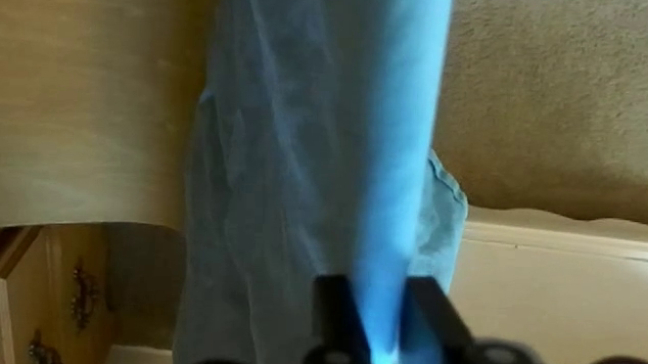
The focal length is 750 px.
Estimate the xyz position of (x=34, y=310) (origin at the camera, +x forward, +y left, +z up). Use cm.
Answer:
(79.0, 31.9, -14.1)

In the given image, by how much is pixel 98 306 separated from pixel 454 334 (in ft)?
3.275

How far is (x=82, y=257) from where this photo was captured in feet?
3.137

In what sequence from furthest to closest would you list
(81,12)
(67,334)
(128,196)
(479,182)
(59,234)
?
(479,182) → (67,334) → (59,234) → (128,196) → (81,12)

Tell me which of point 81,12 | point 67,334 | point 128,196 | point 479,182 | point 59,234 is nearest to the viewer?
point 81,12

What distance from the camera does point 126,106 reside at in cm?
57.4

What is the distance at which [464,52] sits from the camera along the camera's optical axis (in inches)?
37.36

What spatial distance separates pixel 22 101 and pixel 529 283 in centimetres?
66.0

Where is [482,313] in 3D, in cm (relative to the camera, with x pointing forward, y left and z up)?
(98.8, -20.3, -17.1)

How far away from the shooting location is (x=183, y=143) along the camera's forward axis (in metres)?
0.586

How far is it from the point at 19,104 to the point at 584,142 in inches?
27.91

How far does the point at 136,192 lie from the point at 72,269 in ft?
1.211

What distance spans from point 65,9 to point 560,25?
60.9 cm

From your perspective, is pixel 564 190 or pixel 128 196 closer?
pixel 128 196

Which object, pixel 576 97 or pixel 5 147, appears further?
pixel 576 97

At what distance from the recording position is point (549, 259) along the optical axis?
952 mm

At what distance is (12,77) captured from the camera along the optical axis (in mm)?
565

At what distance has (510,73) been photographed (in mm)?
960

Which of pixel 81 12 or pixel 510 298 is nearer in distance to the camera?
pixel 81 12

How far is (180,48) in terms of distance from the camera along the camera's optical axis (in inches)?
21.82

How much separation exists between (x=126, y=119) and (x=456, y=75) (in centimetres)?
50.3

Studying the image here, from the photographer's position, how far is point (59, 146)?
0.588 m

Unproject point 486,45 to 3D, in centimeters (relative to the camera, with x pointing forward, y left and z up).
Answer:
(94.5, -19.2, 16.3)
